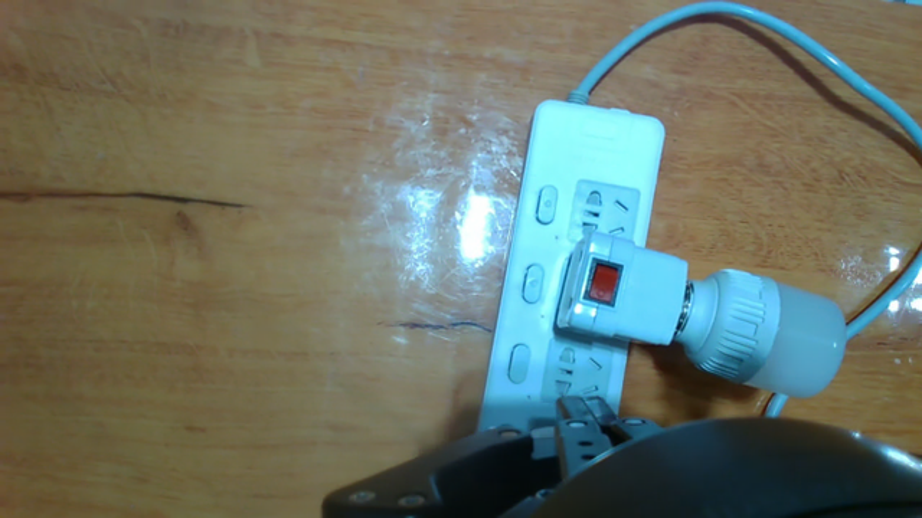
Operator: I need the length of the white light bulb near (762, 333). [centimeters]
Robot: 7 centimetres, roughly.
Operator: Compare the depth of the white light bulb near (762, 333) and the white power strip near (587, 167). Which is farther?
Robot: The white power strip lies farther out.
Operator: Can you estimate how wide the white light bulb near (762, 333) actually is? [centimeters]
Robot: 5 centimetres or so.
